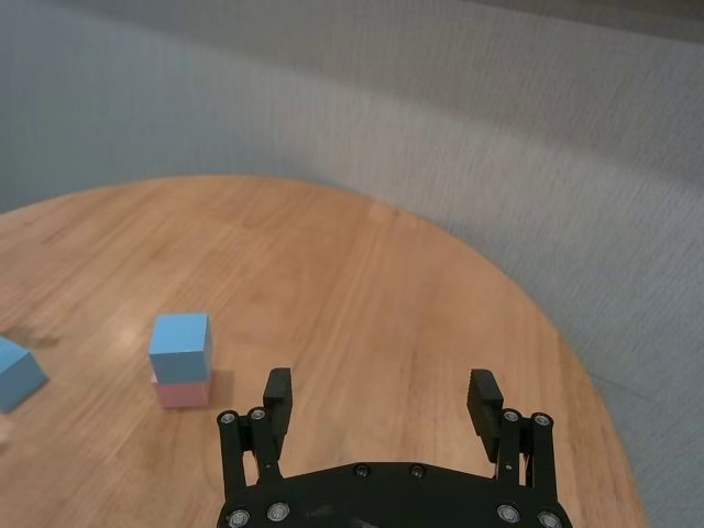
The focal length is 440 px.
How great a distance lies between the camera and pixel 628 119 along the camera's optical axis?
333mm

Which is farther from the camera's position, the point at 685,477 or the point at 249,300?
the point at 685,477

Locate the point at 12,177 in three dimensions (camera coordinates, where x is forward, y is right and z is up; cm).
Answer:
(96.2, -76.0, 19.9)

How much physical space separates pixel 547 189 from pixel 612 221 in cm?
6.1

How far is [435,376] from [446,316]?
0.06 m

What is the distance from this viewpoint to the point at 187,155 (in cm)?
62.3

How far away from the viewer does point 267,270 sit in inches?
15.48

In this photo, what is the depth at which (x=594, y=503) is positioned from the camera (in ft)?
0.83

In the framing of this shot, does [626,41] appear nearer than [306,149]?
Yes

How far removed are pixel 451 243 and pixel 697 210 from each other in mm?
203

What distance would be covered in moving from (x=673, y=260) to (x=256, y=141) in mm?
459

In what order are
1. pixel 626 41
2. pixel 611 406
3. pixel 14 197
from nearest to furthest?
1. pixel 626 41
2. pixel 611 406
3. pixel 14 197

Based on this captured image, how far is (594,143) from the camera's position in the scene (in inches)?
13.97

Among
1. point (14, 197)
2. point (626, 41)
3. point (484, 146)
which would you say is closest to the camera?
point (626, 41)

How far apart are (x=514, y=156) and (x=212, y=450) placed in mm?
341

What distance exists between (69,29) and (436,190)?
1.855ft

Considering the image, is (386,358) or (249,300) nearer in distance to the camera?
(386,358)

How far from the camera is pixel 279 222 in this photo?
1.478 feet

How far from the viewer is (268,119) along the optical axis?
1.690ft

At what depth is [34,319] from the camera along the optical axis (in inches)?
12.90

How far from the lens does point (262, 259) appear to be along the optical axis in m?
0.40

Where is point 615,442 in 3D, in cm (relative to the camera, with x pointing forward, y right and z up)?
(28.6, 17.5, -11.7)

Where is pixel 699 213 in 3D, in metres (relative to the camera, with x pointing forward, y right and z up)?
(0.343, 0.277, 0.042)
